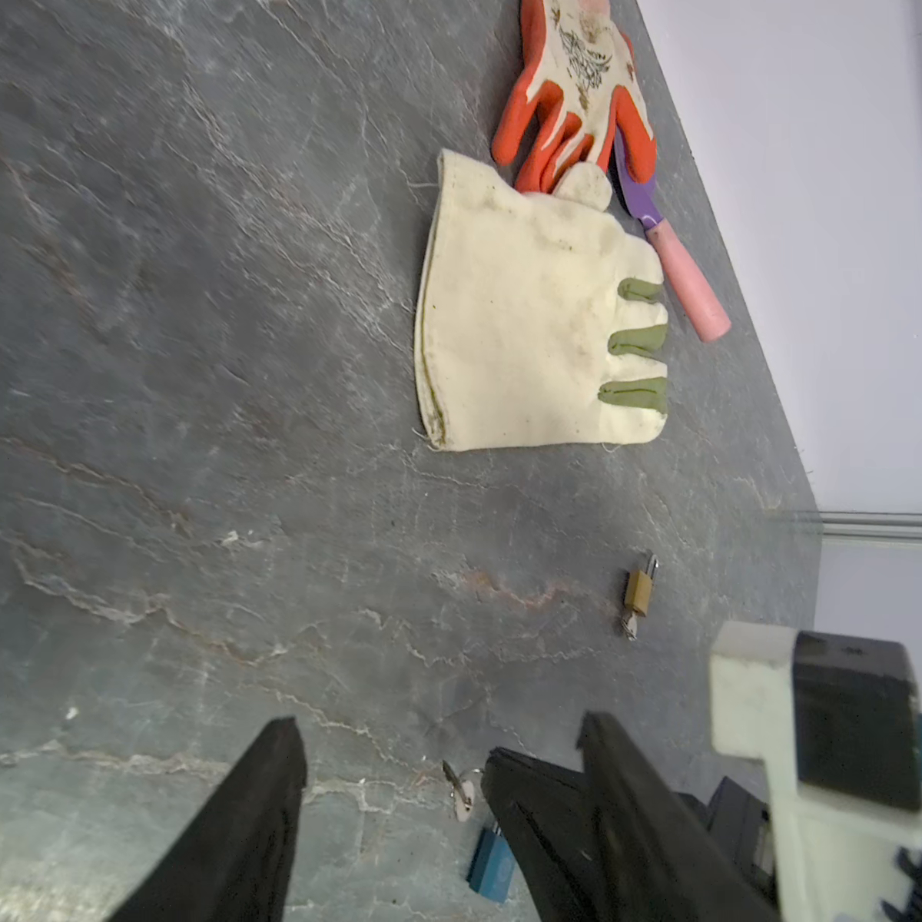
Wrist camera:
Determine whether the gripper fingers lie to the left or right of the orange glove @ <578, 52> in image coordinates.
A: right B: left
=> B
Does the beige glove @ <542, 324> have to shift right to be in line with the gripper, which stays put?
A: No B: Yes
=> A
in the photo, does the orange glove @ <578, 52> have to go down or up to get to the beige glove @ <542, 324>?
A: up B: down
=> B
